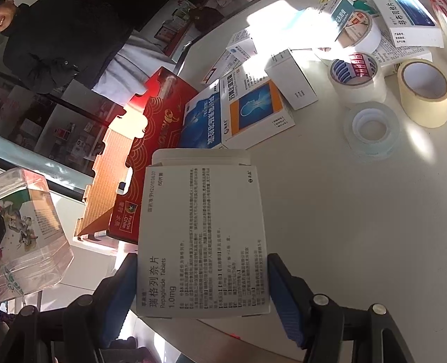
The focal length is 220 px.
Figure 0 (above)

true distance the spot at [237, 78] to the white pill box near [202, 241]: 8.1 inches
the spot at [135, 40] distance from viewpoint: 26.6 inches
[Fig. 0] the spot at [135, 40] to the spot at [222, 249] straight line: 35.6 inches
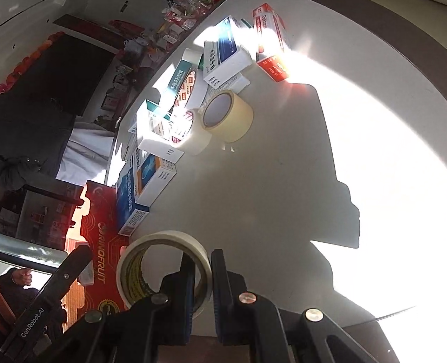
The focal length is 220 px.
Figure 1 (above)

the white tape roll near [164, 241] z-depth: 3.9 inches
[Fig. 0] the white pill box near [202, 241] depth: 3.7 inches
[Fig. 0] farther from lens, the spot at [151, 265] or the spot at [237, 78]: The spot at [237, 78]
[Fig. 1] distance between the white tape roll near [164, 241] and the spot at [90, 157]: 39.4 inches
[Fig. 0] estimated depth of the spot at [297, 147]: 7.0 inches
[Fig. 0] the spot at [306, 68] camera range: 8.0 inches
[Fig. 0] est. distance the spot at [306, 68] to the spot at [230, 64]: 5.8 inches
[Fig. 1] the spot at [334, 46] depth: 6.1 inches
